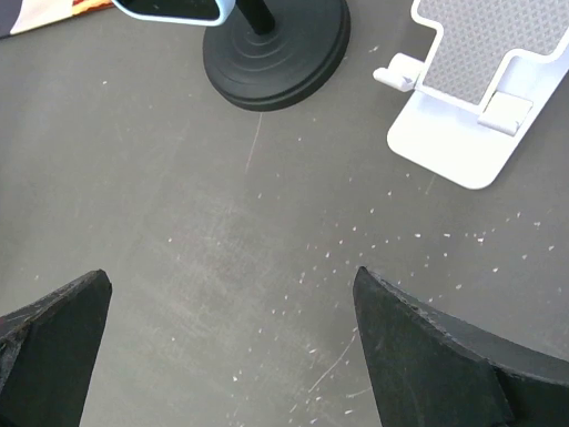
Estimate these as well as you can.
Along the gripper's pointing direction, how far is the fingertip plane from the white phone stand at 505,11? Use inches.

3.9 inches

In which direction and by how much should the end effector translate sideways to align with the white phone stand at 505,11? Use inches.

Right 4.4 inches

